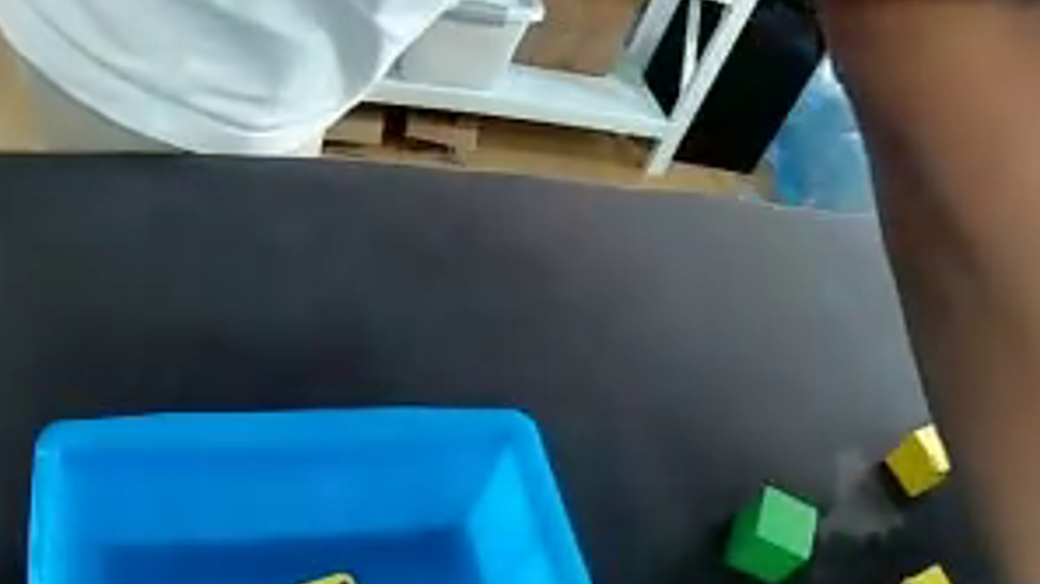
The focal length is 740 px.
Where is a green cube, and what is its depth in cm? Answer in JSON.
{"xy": [775, 536], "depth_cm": 31.7}
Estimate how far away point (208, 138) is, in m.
0.366
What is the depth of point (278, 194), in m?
0.367
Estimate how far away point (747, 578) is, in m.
0.330
